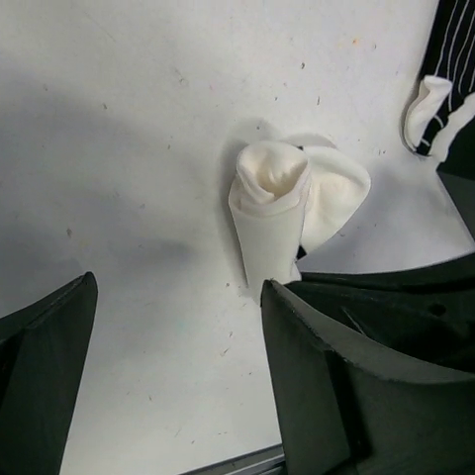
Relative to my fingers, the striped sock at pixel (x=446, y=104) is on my right.
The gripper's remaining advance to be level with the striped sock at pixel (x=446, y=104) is 19 centimetres.
